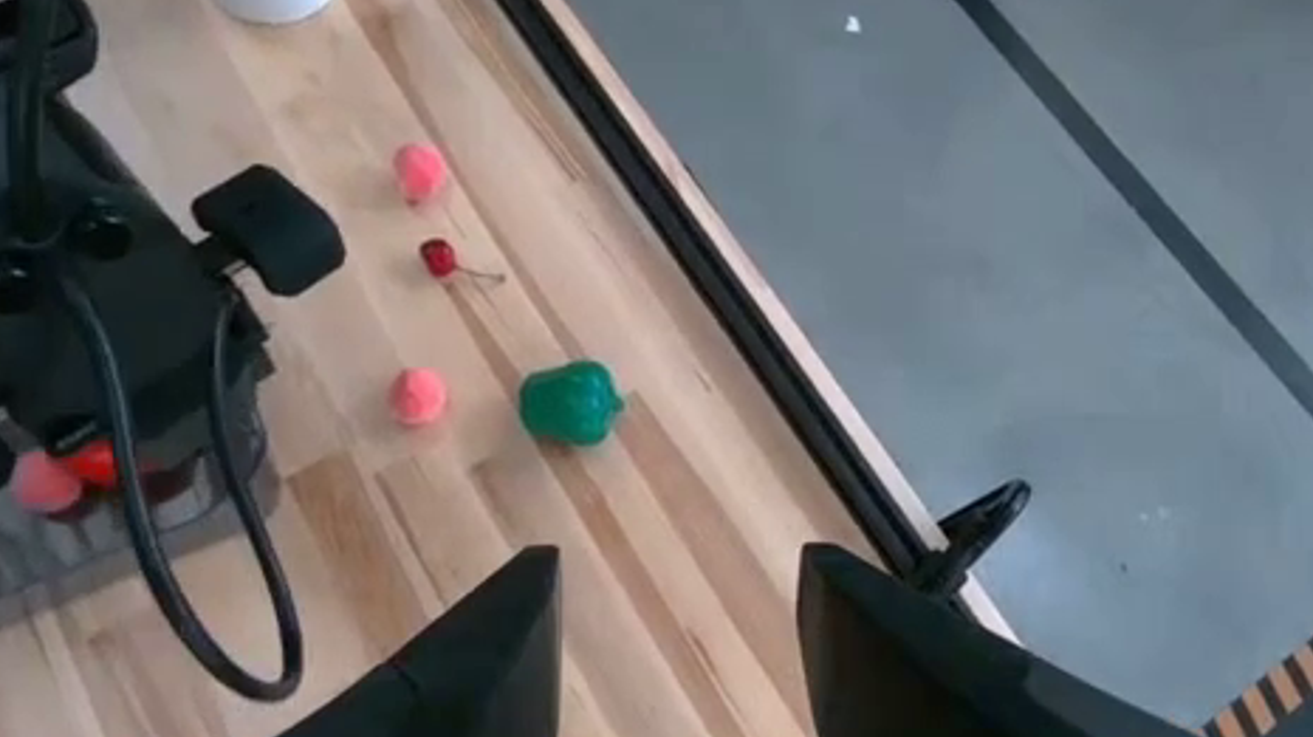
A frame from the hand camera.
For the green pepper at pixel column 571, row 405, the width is 5.8 cm.
